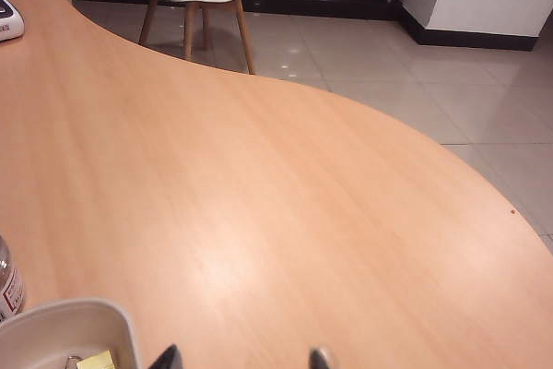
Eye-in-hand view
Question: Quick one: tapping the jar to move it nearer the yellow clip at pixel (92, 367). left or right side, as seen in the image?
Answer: Left.

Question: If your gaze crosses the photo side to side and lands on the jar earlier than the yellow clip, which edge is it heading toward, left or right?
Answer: Right.

